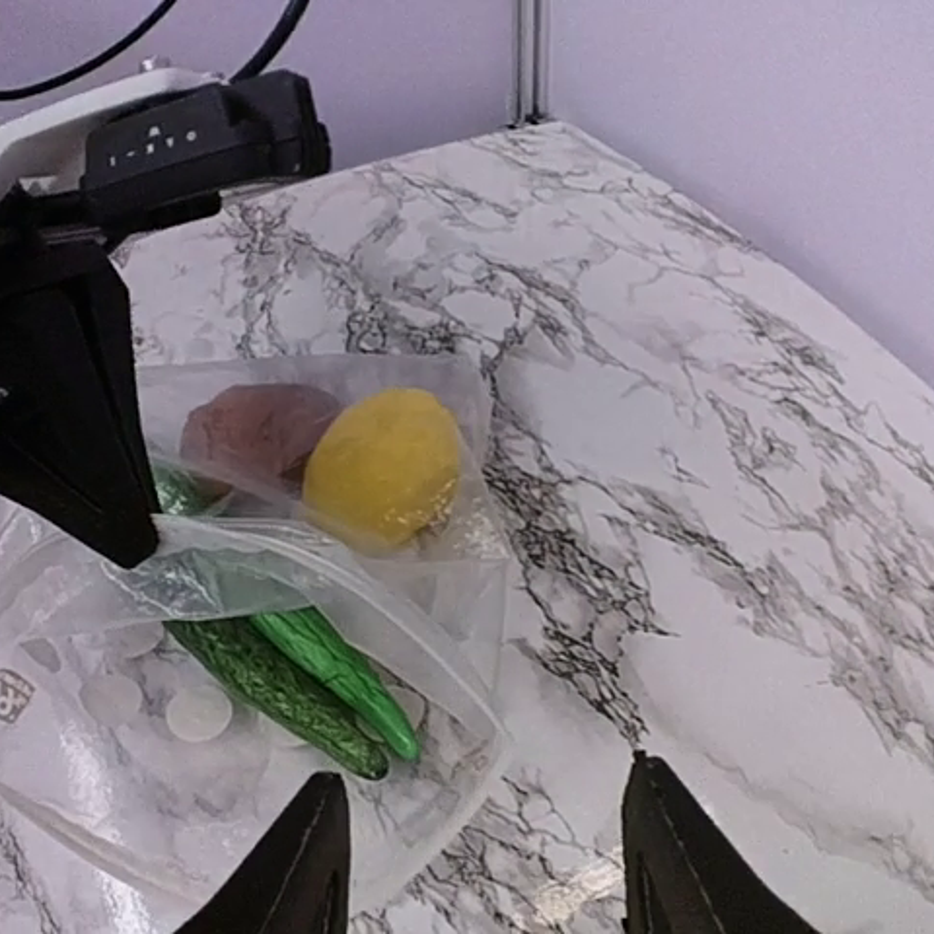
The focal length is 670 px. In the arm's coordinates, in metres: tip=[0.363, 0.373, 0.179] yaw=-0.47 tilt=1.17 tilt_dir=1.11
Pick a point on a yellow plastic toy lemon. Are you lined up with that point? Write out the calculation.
Yellow plastic toy lemon: pixel (382, 467)
Going straight down, the gripper lands at: (483, 889)
Error right in the picture ≈ -0.041 m
Error up in the picture ≈ 0.167 m
Picture right, in the arm's axes = (cos(yaw), sin(yaw)) = (cos(-0.47), sin(-0.47)) = (0.892, -0.453)
Picture up, in the arm's axes = (-sin(yaw), cos(yaw)) = (0.453, 0.892)
Move = error right * picture right + error up * picture up = -0.041 * (0.892, -0.453) + 0.167 * (0.453, 0.892) = (0.039, 0.168) m
New position = tip + move = (0.363, 0.373) + (0.039, 0.168) = (0.402, 0.541) m
Length of the move = sqrt(0.039^2 + 0.168^2) = 0.172 m
Lined up (within 0.02 m)? 0.172 >= 0.02, so no
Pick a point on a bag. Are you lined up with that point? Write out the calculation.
Bag: pixel (41, 691)
Going straight down, the gripper lands at: (483, 889)
Error right in the picture ≈ -0.215 m
Error up in the picture ≈ 0.072 m
Picture right, in the arm's axes = (cos(yaw), sin(yaw)) = (cos(-0.47), sin(-0.47)) = (0.892, -0.453)
Picture up, in the arm's axes = (-sin(yaw), cos(yaw)) = (0.453, 0.892)
Move = error right * picture right + error up * picture up = -0.215 * (0.892, -0.453) + 0.072 * (0.453, 0.892) = (-0.159, 0.162) m
New position = tip + move = (0.363, 0.373) + (-0.159, 0.162) = (0.204, 0.535) m
Length of the move = sqrt((-0.159)^2 + 0.162^2) = 0.227 m
Lined up (within 0.02 m)? 0.227 >= 0.02, so no
